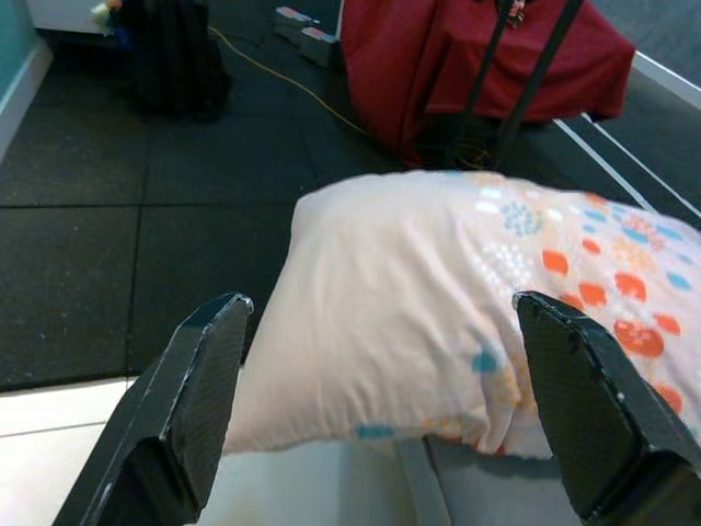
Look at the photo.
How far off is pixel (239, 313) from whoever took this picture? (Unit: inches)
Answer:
4.1 in
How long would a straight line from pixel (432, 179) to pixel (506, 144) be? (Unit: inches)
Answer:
7.1 in
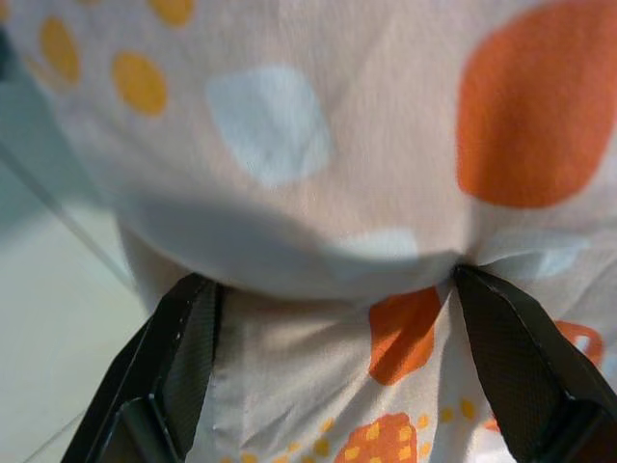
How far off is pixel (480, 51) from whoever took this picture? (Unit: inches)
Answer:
2.8 in
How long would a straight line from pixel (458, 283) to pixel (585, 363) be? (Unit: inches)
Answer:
1.4 in
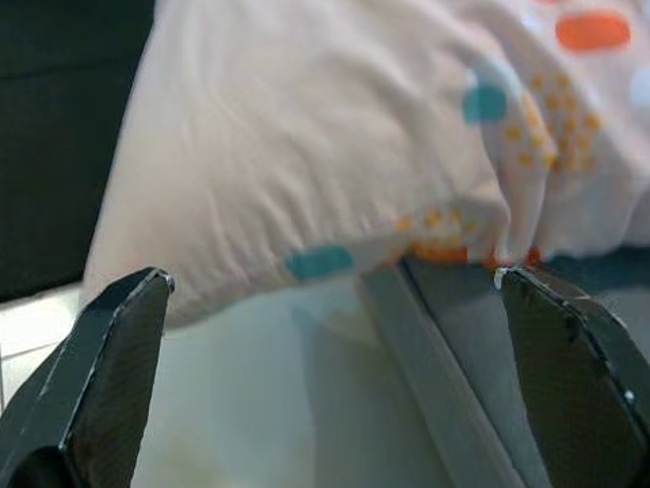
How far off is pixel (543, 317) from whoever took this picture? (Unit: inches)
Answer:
3.8 in
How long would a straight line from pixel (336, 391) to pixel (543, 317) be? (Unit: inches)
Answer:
27.4 in
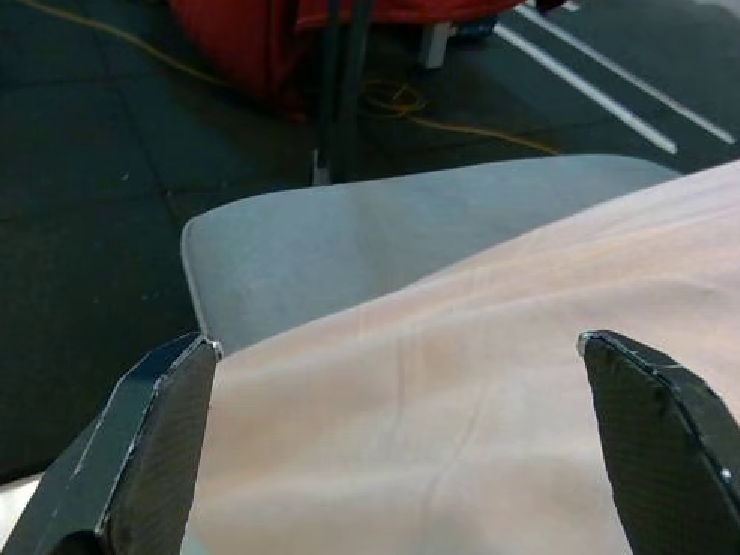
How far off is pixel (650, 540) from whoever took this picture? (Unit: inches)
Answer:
3.3 in
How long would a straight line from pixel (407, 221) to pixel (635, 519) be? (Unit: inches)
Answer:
19.0 in
